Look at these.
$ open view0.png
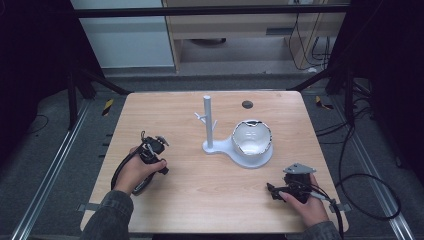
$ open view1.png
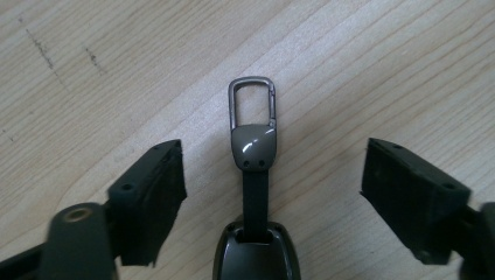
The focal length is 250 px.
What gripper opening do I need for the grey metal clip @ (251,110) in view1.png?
2.1 cm

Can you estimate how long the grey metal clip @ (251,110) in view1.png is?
4.3 cm

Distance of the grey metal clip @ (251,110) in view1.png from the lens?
12.1 cm

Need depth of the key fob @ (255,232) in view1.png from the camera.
10.9 cm

